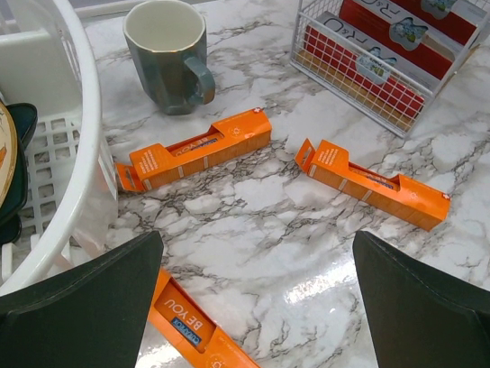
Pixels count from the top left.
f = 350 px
1. Which side of the grey-green ceramic mug is its near side to the gripper, right or left, as the camera sees it?
right
2. Should someone push the grey-green ceramic mug rightward, as the camera sees it, to bring it within the gripper's reach?
yes
3. Does the part of the white dish basket at (35, 52) lie within pixel columns width / 2 to width?
no
4. If this photo were flipped top to bottom, which half would the part of the white dish basket at (35, 52) appear in, right or left?
left
